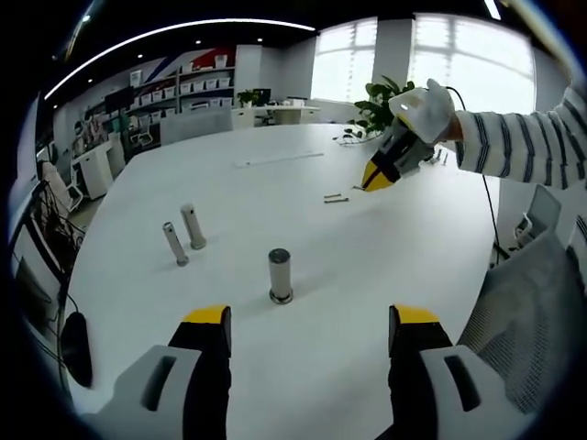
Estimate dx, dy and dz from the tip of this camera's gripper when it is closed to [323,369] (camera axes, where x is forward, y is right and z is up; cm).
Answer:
(2.5, 1.2, -7.6)

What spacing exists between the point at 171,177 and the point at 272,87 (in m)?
5.309

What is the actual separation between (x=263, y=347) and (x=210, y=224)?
0.217 metres

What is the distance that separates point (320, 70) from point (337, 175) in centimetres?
405.8

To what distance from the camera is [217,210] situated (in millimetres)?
325

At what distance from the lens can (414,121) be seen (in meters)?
0.176

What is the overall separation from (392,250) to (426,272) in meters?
0.066

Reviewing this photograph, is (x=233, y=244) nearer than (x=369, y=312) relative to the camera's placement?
No

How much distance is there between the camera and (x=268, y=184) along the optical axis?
41.4cm

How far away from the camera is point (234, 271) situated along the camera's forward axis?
22.5cm

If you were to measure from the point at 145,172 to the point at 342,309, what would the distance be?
2.282 ft

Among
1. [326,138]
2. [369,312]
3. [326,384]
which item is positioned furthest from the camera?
[326,138]

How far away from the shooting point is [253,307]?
0.622ft

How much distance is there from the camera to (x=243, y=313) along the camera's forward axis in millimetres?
181

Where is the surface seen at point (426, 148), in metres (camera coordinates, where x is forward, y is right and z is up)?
(0.214, 0.166, 0.103)

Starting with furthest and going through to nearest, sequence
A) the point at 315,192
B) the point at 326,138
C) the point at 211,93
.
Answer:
the point at 211,93 → the point at 326,138 → the point at 315,192

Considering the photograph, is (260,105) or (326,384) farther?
(260,105)

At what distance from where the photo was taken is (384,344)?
0.160 meters

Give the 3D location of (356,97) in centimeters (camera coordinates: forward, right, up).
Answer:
(277.1, 87.5, 219.1)

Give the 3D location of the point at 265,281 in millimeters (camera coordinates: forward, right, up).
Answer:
(218, -48, -69)

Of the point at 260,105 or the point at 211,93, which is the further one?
the point at 211,93

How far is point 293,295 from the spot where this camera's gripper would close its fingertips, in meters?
0.096

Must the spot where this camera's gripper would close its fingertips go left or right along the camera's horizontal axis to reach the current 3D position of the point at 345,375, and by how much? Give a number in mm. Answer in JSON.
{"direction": "right", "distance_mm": 33}

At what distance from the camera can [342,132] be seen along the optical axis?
1021 mm

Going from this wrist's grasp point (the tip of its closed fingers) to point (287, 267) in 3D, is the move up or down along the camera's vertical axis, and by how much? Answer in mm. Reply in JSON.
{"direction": "up", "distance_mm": 20}

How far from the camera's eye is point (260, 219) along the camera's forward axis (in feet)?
1.028

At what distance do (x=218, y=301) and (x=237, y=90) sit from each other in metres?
5.392
